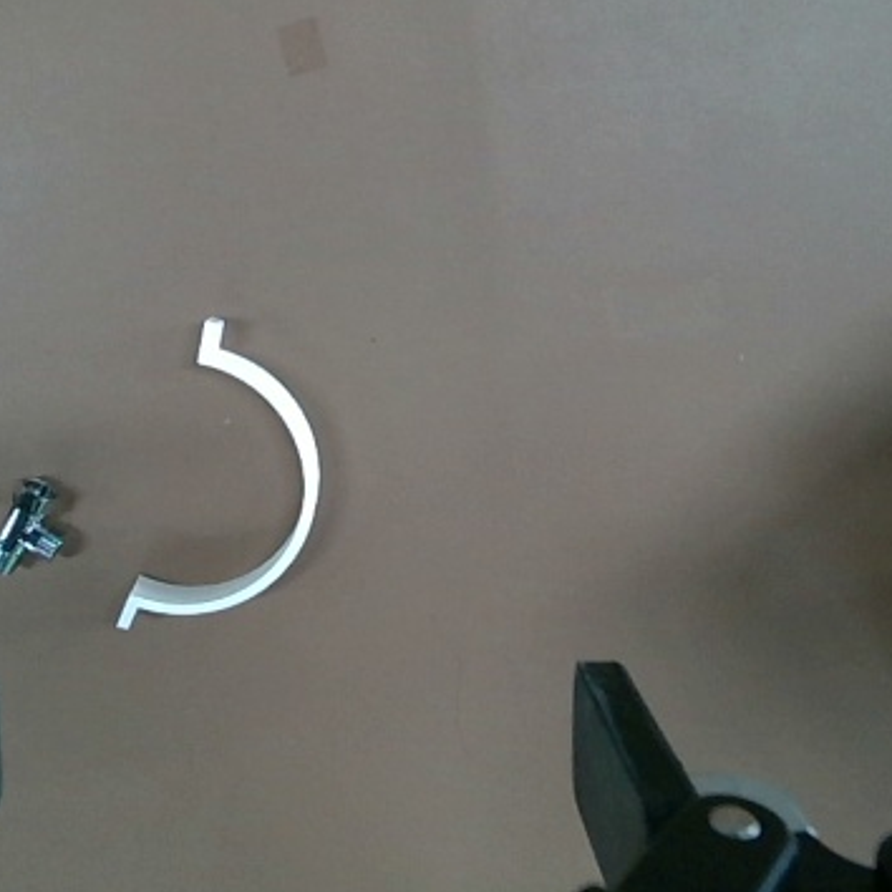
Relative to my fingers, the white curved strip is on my left.
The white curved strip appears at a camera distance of 58.1cm.
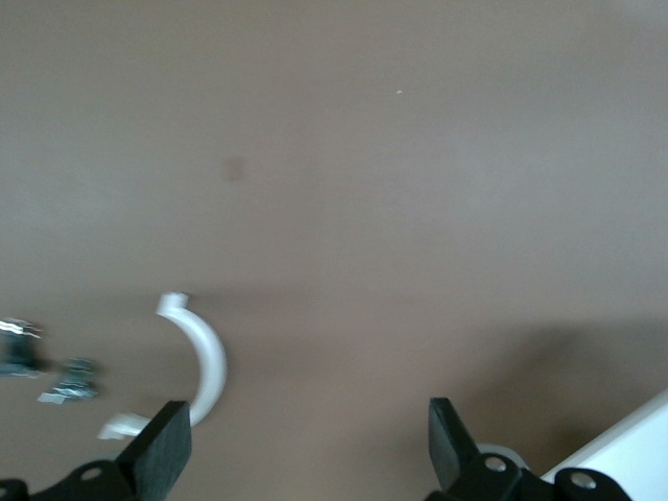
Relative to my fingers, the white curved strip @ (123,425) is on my left.
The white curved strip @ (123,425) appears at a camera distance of 48.2cm.
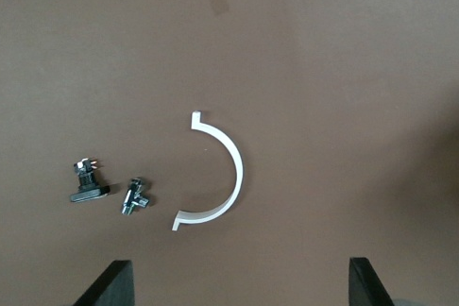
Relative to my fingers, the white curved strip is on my left.
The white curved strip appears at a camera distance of 58.0cm.
